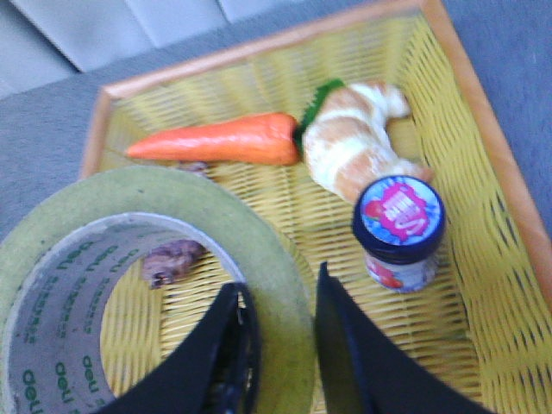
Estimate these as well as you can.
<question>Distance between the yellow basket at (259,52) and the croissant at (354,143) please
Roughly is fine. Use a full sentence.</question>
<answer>In the real scene, the yellow basket at (259,52) and the croissant at (354,143) are separated by 4 inches, point to point.</answer>
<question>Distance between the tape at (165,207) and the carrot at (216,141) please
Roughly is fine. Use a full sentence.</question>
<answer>In the real scene, the tape at (165,207) and the carrot at (216,141) are separated by 9 inches, point to point.</answer>
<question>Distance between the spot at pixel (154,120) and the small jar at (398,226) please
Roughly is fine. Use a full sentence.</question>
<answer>In the real scene, the spot at pixel (154,120) and the small jar at (398,226) are separated by 9 inches, point to point.</answer>
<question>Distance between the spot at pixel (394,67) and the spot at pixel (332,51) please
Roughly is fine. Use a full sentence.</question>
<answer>In the real scene, the spot at pixel (394,67) and the spot at pixel (332,51) are separated by 2 inches, point to point.</answer>
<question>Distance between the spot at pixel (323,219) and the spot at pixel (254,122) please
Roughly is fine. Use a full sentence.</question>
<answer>In the real scene, the spot at pixel (323,219) and the spot at pixel (254,122) are separated by 4 inches, point to point.</answer>
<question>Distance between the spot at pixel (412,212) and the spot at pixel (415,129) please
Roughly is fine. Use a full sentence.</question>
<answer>In the real scene, the spot at pixel (412,212) and the spot at pixel (415,129) are separated by 5 inches, point to point.</answer>
